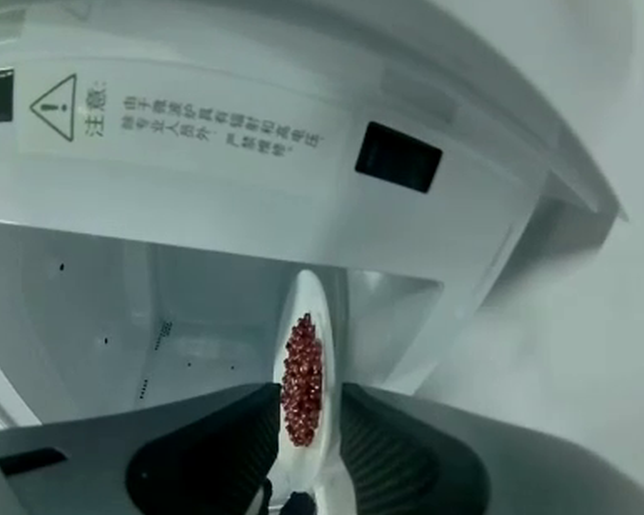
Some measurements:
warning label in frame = True
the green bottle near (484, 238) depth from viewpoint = Can't see any green bottle
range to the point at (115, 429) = 5cm
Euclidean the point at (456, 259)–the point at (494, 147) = 3cm
